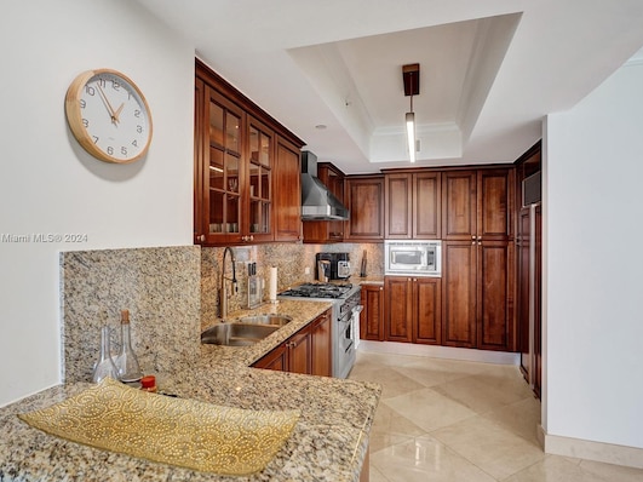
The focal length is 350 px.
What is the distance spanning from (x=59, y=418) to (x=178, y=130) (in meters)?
1.21

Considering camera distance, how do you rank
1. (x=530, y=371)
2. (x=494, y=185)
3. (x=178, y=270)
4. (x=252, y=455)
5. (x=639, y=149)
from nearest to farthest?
(x=252, y=455)
(x=178, y=270)
(x=639, y=149)
(x=530, y=371)
(x=494, y=185)

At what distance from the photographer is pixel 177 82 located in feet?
5.23

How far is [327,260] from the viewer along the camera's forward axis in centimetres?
494

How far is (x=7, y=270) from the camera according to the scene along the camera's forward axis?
3.16 ft

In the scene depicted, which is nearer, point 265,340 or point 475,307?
point 265,340

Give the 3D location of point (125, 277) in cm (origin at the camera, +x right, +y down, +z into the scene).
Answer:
(-74, 14, 130)

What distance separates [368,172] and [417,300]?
6.12 feet

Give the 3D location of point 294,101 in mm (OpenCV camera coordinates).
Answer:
(-184, -960, 2367)

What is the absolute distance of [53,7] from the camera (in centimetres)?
107

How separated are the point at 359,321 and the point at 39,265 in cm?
380

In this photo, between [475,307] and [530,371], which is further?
[475,307]

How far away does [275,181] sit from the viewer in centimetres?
280

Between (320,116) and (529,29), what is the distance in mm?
1471

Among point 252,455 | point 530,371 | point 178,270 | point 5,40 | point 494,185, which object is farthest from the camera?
point 494,185

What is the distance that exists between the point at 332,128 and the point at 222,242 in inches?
59.1

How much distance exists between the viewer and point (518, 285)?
381 centimetres

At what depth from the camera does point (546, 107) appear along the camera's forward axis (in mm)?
2331

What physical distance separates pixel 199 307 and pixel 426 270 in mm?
3491

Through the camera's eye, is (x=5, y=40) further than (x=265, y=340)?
No

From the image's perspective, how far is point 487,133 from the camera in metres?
3.00

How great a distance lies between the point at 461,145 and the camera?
12.9 feet

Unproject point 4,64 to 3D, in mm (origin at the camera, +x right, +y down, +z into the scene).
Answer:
(-876, -486, 947)
